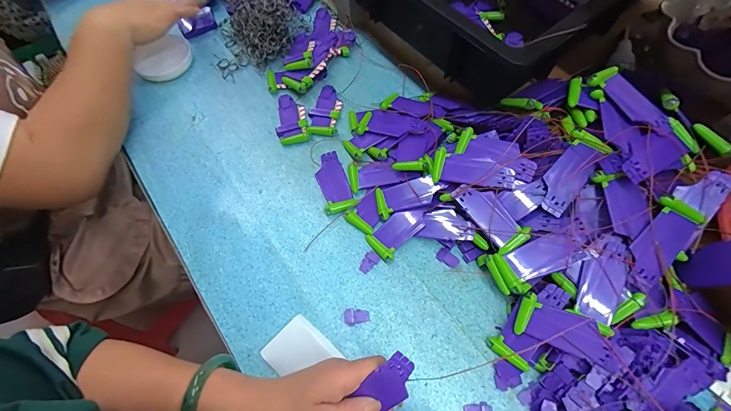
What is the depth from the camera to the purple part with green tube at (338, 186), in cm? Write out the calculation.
Opposite edges: (322, 154), (345, 210)
True size across the line of sight ≈ 7.9 cm
Size in pixels = √((345 − 322)² + (210 − 154)²) = 61 px
Focal length ≈ 340 px
Depth = focal length × true size ÷ size in pixels = 340 × 7.9 ÷ 61 = 44.0 cm
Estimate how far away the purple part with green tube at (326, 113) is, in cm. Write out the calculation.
Opposite edges: (330, 85), (318, 135)
True size across the line of sight ≈ 7.5 cm
Size in pixels = √((330 − 318)² + (135 − 85)²) = 51 px
Depth = focal length × true size ÷ size in pixels = 340 × 7.5 ÷ 51 = 50.0 cm
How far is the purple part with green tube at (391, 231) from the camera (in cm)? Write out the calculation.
Opposite edges: (376, 253), (423, 208)
True size across the line of sight ≈ 7.7 cm
Size in pixels = √((423 − 376)² + (253 − 208)²) = 65 px
Depth = focal length × true size ÷ size in pixels = 340 × 7.7 ÷ 65 = 40.3 cm
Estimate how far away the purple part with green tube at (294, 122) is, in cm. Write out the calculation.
Opposite edges: (286, 94), (294, 144)
True size across the line of sight ≈ 7.3 cm
Size in pixels = √((294 − 286)² + (144 − 94)²) = 51 px
Depth = focal length × true size ÷ size in pixels = 340 × 7.3 ÷ 51 = 48.7 cm
